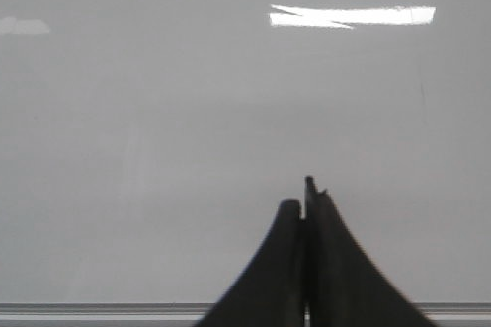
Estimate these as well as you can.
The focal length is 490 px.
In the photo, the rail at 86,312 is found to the left of the gripper.
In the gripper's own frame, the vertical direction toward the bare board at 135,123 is down.
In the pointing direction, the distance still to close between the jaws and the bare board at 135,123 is 21.8 centimeters.
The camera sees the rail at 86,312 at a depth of 35.7 centimeters.
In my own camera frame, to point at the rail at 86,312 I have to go down.
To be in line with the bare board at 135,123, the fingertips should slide 12.0 centimeters left.
